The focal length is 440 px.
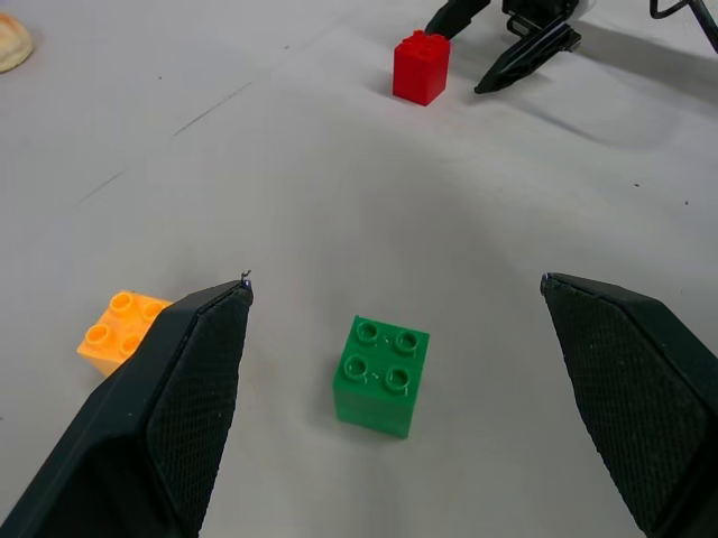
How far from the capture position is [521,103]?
1.064 ft

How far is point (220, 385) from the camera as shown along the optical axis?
7.9cm

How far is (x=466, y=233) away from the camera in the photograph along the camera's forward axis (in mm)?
249

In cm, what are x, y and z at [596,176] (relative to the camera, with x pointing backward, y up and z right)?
(-27.9, 6.0, 15.1)

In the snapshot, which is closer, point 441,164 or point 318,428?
point 318,428

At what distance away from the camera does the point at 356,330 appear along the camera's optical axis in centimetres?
17.0

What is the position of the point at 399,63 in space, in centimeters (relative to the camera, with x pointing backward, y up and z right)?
(-31.2, 14.7, 2.9)

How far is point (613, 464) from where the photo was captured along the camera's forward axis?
0.07 metres

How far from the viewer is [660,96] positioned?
1.080 ft

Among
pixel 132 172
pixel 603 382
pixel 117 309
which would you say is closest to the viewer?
pixel 603 382

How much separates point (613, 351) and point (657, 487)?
21 mm

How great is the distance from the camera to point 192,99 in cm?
33.2

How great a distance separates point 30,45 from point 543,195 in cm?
43.3

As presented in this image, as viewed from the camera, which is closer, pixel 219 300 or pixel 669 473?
pixel 669 473

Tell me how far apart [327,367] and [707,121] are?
1.070 feet

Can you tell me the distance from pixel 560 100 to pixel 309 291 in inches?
9.65

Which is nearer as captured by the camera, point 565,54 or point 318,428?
point 318,428

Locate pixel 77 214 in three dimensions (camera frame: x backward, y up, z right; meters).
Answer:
(-0.260, 0.033, -0.167)

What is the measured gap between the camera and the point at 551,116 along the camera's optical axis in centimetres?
31.6

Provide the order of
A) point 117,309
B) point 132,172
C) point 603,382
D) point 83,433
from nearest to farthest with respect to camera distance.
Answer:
point 83,433
point 603,382
point 117,309
point 132,172

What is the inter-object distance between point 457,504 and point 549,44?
31.2 cm

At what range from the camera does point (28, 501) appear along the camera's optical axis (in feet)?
0.17

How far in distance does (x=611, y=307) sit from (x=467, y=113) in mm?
273
